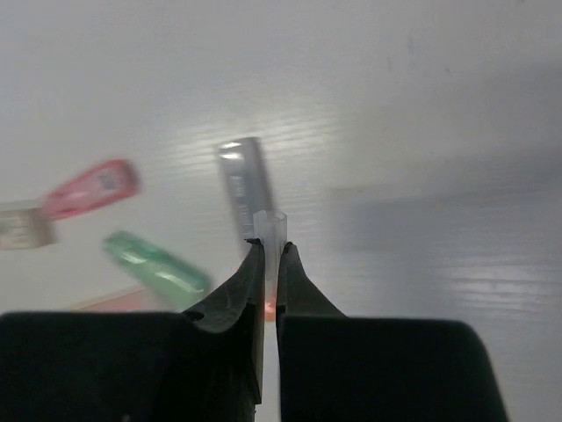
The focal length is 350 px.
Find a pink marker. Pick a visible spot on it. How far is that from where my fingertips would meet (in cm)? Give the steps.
Where the fingertips would meet: at (275, 252), depth ~ 14.9 cm
Pink marker: at (110, 182), depth ~ 23.7 cm
Ahead = object depth - fingertip depth = 23.7 - 14.9 = 8.8 cm
Right of the fingertips ~ -11.8 cm
Down from the fingertips ~ -3.7 cm
Distance = sqrt(ahead**2 + right**2 + down**2) = sqrt(8.8**2 + (-11.8)**2 + (-3.7)**2) = 15.2 cm
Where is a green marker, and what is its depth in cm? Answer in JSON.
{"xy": [176, 281], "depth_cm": 24.0}
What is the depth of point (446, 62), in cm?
17.0
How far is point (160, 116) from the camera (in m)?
0.22
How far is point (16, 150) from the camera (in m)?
0.26
